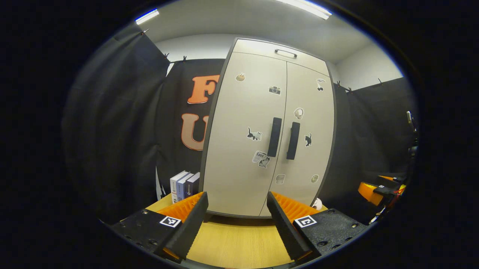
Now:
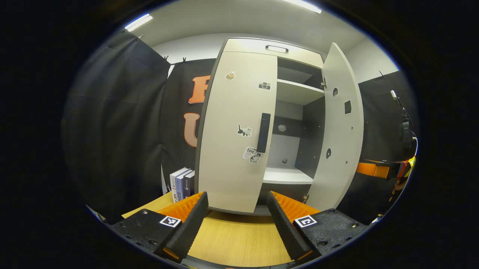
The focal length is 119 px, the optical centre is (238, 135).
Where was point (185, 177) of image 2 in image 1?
[187, 181]
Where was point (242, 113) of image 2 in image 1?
[252, 116]
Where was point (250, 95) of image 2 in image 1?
[260, 99]
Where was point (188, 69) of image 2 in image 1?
[188, 68]
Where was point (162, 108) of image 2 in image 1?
[159, 107]
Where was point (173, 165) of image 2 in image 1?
[168, 168]
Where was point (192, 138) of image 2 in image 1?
[189, 139]
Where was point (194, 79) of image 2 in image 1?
[194, 78]
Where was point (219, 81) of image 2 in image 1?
[229, 82]
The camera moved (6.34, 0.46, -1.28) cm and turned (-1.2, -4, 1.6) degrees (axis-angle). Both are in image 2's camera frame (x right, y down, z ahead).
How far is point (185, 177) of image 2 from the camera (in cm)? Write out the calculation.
Same point in image 1: (187, 181)
Lens distortion: too large to triangulate
Estimated depth ≈ 50.5 cm
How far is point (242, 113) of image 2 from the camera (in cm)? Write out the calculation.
Same point in image 1: (252, 116)
Lens distortion: small
With the camera's turn undone = (252, 116) rotated by (1.2, 4, -1.6) degrees = (260, 113)
Shift in x = 260 − 242 = 18 px
Pixels from centre = 260 − 238 = 22 px
Depth = (focal length × move right − pixels from centre × move ahead) / shift = (119 × 6.34 − 22 × (-1.28)) / 18 = (754.46 − (-28.16)) / 18 = 782.62 / 18 = 43.5 cm
